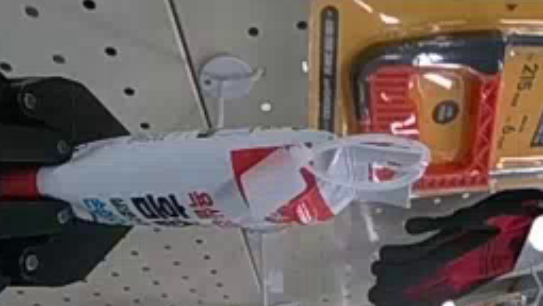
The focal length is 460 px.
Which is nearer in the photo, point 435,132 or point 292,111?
point 435,132

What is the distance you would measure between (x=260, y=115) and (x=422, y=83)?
5.31 inches

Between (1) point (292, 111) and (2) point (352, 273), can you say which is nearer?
(1) point (292, 111)

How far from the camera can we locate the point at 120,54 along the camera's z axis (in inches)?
11.13

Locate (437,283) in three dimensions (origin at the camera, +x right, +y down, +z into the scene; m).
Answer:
(0.144, 0.114, 0.379)

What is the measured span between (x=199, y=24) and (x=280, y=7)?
4.7 cm

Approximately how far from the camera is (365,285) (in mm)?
544

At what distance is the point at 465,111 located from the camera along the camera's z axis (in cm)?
23.6

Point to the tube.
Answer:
[226,183]

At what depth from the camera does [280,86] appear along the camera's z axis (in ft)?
1.020

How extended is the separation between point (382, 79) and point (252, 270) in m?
0.321

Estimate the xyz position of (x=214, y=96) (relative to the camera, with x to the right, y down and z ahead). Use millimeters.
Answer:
(-36, -36, 311)

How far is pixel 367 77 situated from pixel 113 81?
0.163 m

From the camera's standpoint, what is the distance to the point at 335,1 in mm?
199

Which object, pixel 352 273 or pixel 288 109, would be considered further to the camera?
pixel 352 273

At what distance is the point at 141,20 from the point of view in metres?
0.269

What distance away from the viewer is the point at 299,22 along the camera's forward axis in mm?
279

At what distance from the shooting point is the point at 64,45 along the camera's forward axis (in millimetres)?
276
